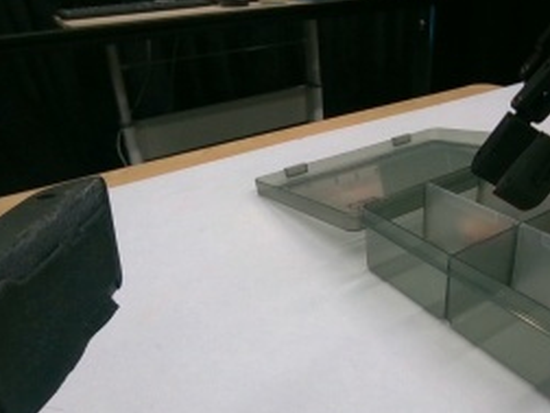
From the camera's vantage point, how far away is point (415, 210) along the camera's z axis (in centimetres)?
27.5

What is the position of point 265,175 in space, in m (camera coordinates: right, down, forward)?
(-0.007, -0.024, 0.383)

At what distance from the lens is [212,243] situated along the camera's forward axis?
12.57 inches

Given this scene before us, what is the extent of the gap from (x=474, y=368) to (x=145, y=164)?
415mm

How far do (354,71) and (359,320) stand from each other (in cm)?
193.0

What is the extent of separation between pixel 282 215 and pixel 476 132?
10.14 inches

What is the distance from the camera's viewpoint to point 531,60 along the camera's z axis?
273 mm

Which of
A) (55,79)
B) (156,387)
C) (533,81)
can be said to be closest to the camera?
(156,387)

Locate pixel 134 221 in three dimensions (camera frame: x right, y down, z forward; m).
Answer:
(-0.103, 0.011, 0.360)

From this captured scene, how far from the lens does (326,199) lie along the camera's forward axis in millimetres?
348

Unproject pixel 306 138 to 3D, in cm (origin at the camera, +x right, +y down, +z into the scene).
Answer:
(3.5, -7.4, 51.5)

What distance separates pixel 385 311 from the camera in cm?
23.8

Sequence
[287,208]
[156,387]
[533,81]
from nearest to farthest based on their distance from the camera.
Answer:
[156,387]
[533,81]
[287,208]

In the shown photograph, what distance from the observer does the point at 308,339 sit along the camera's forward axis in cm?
22.5

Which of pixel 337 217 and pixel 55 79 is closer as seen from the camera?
pixel 337 217

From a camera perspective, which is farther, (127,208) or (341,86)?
(341,86)

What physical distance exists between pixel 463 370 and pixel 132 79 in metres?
1.821

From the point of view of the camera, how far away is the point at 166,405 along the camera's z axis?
0.652 feet

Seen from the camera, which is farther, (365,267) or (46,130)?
(46,130)

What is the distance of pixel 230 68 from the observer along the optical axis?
1.945m

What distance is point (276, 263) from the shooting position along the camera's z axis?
0.290m

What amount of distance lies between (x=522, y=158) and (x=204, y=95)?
1.810 meters

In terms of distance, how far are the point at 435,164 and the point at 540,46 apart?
5.79 inches
